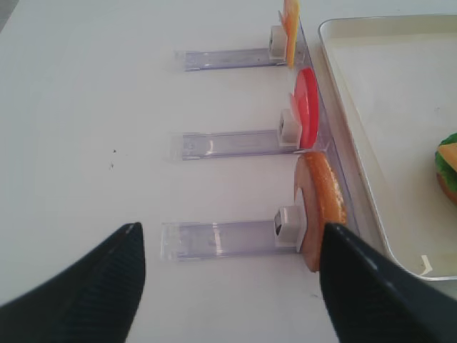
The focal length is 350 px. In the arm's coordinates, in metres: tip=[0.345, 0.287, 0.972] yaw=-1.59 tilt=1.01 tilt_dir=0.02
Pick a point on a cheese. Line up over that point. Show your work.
Cheese: at (445, 151)
Going straight down, the gripper lands at: (247, 339)
Offset right in the image ~ 0.190 m
Offset up in the image ~ 0.146 m
Image right, in the arm's axes = (cos(yaw), sin(yaw)) = (cos(-1.59), sin(-1.59)) = (-0.019, -1.000)
Image up, in the arm's axes = (-sin(yaw), cos(yaw)) = (1.000, -0.019)
Move = offset right * image right + offset up * image up = 0.190 * (-0.019, -1.000) + 0.146 * (1.000, -0.019) = (0.142, -0.193) m
Goal = tip + move = (0.345, 0.287) + (0.142, -0.193) = (0.487, 0.094) m
Length of the move = sqrt(0.142**2 + (-0.193)**2) = 0.240 m
Lined up before the move (within 0.02 m)? 0.240 >= 0.02, so no
